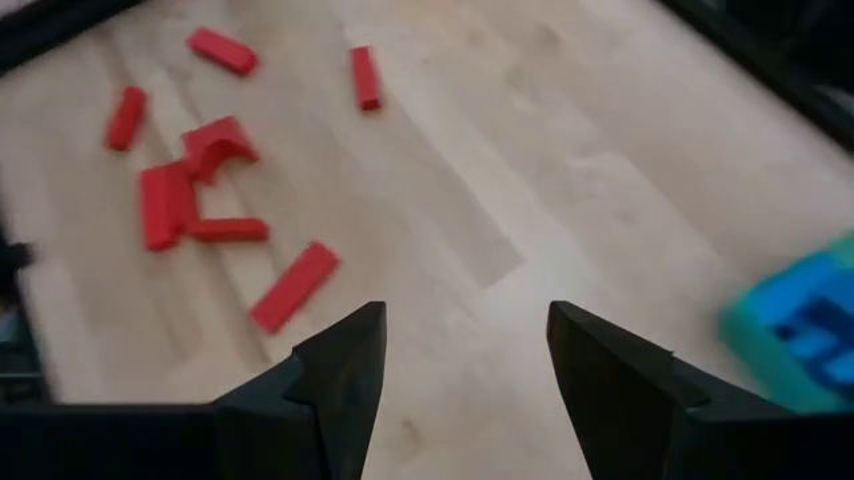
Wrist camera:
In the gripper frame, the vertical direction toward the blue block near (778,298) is down.
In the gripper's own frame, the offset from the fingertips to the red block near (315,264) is 113 mm to the left, 98 mm down and 259 mm forward.
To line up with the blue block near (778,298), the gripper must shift right.
